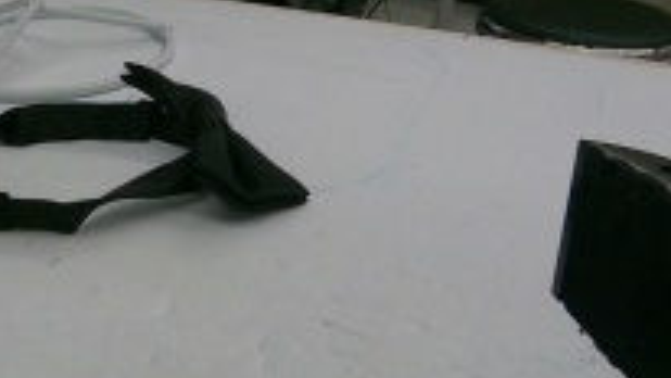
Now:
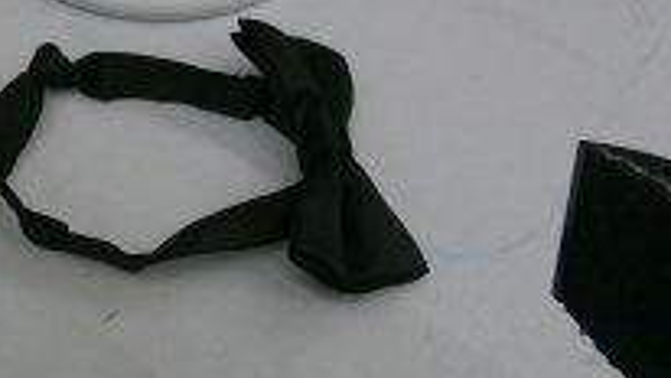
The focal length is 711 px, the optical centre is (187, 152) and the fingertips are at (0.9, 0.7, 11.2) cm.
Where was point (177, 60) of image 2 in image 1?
[80, 103]
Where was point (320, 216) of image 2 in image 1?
[214, 156]
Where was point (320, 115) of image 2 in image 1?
[201, 108]
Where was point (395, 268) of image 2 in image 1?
[282, 189]
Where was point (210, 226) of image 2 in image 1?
[130, 184]
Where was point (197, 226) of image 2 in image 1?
[120, 188]
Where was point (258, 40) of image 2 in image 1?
[147, 76]
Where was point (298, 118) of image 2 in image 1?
[183, 117]
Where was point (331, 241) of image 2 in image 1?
[226, 173]
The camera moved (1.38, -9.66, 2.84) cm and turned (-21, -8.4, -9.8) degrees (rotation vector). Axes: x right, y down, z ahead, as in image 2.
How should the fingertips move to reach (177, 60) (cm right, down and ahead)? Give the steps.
Same point in image 1: (80, 103)
Lens distortion: small
Corrected for the turn = (80, 103) rotated by (21, 8.4, 9.8) degrees = (215, -186)
Parallax in y = -186 - 60 = -246 px
Pixels from centre = -186 - 152 = -338 px
Depth = (focal length * move down - pixels from centre * move ahead) / parallax = (711 * (-9.66) - (-338) * 2.84) / (-246) = (-6868.26 - (-959.92)) / (-246) = -5908.34 / (-246) = 24.0 cm
Right of the camera = (x - centre x) * depth / focal length = (177 - 187) * 24.0 / 711 = -0.3 cm
Down from the camera = (y - centre y) * depth / focal length = (60 - 152) * 24.0 / 711 = -3.1 cm
From the fingertips = (right, down, depth) - fingertips = (-0.3, -3.1, 24.0) - (0.9, 0.7, 11.2) = (-1.2, -3.8, 12.8) cm
If I closed now, would that point be between the fingertips? no
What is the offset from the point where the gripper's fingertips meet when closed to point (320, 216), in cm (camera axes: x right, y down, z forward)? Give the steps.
Same point in image 1: (214, 156)
Lens distortion: small
Corrected for the turn = (214, 156) rotated by (21, 8.4, 9.8) degrees = (349, -103)
Parallax in y = -103 - 216 = -319 px
Pixels from centre = -103 - 152 = -255 px
Depth = (focal length * move down - pixels from centre * move ahead) / parallax = (711 * (-9.66) - (-255) * 2.84) / (-319) = (-6868.26 - (-724.2)) / (-319) = -6144.06 / (-319) = 19.3 cm
Right of the camera = (x - centre x) * depth / focal length = (320 - 187) * 19.3 / 711 = 3.6 cm
Down from the camera = (y - centre y) * depth / focal length = (216 - 152) * 19.3 / 711 = 1.7 cm
From the fingertips = (right, down, depth) - fingertips = (3.6, 1.7, 19.3) - (0.9, 0.7, 11.2) = (2.7, 1.0, 8.1) cm
If I closed now, would that point be between the fingertips? no
